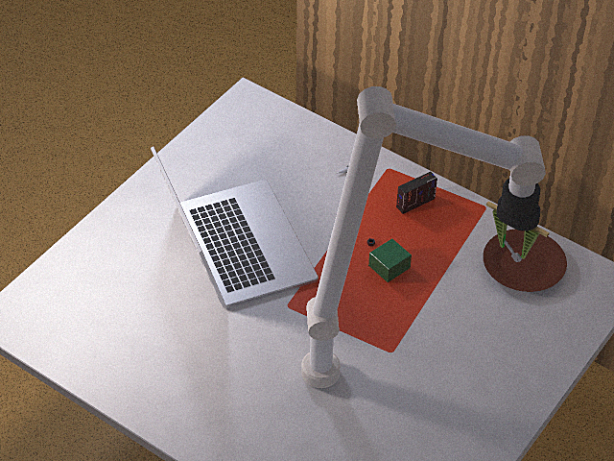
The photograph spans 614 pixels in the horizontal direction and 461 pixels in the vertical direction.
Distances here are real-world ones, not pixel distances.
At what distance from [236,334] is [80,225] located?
1.578 feet

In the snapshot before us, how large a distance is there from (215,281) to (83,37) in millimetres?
1955

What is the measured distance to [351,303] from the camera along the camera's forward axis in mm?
3106

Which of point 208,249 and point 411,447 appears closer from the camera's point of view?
point 411,447

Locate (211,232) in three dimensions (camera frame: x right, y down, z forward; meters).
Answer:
(-0.215, 0.005, 3.221)

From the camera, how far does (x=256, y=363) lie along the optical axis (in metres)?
2.992

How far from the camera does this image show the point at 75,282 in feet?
10.279

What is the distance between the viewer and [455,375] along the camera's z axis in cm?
297.9

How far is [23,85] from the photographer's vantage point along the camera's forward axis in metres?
4.568

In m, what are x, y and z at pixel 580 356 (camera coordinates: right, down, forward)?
(0.579, 0.267, 3.016)

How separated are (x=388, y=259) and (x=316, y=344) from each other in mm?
347

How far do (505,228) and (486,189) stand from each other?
1.008 m

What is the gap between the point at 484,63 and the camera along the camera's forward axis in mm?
3415

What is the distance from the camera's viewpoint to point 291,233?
10.576 feet

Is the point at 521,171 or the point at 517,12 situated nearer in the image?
the point at 521,171

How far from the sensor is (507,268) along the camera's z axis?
3.174 meters
